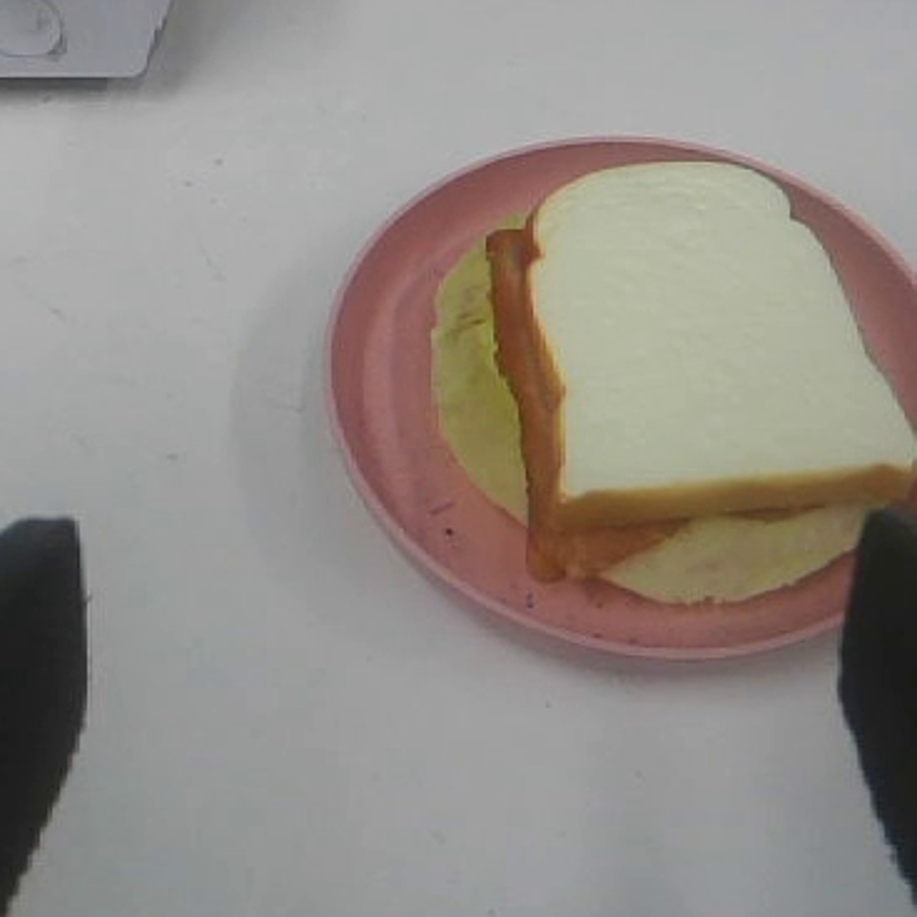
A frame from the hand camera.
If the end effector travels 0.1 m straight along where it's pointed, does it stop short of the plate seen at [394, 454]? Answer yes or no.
yes
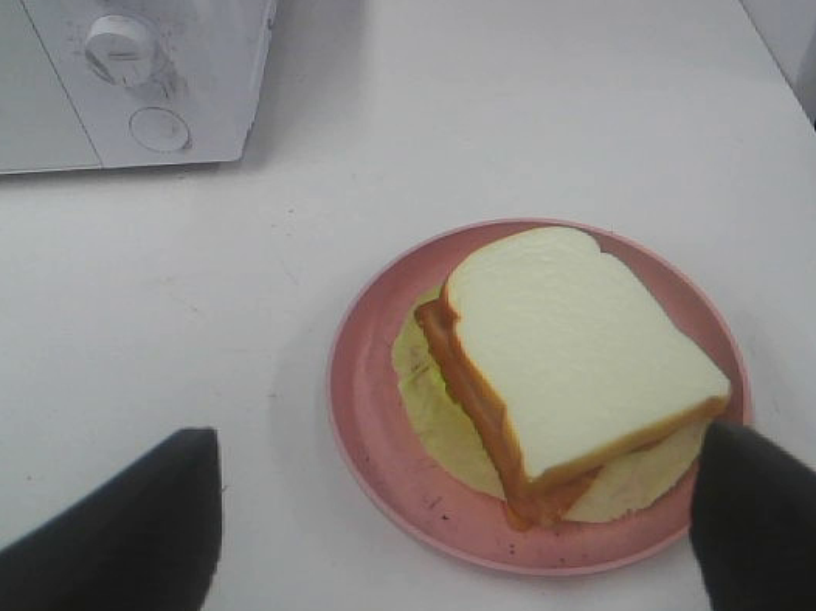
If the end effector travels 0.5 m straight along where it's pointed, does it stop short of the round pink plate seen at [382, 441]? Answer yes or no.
no
